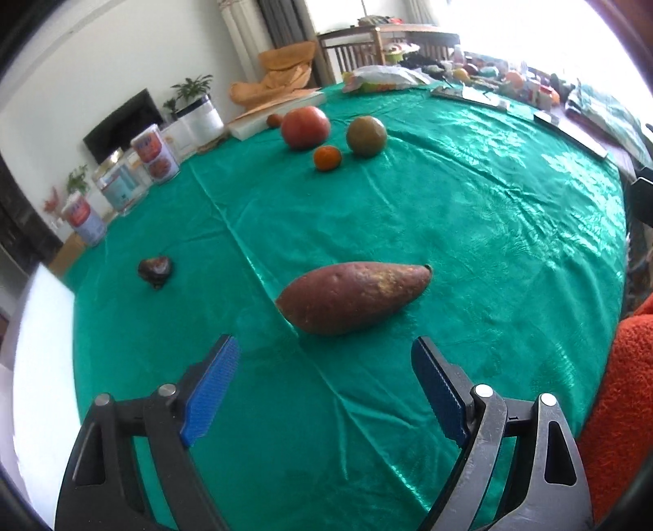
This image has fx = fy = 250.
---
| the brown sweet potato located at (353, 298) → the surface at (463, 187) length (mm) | 167 |
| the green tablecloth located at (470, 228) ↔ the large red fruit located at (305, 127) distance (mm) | 232 |
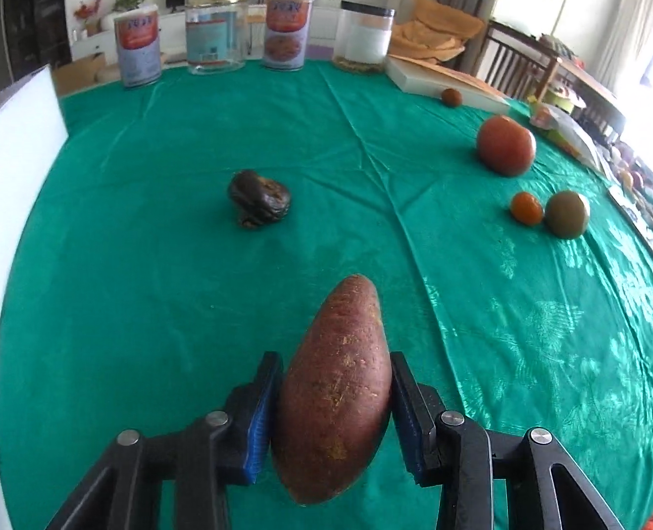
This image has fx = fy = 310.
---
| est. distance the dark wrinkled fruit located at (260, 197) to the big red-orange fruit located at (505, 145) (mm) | 240 |
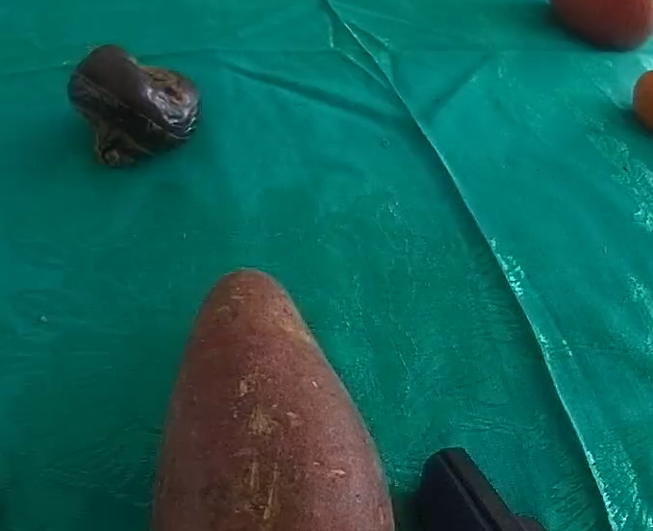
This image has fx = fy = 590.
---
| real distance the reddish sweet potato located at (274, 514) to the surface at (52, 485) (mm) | 58 |
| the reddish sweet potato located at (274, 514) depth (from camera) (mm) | 73 |
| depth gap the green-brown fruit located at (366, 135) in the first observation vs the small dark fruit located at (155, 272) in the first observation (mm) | 39 |
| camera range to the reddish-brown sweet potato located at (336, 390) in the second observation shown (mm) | 83 |
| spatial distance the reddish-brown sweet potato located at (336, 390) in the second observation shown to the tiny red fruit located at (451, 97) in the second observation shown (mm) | 425 |
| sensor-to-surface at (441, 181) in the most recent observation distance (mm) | 182 |
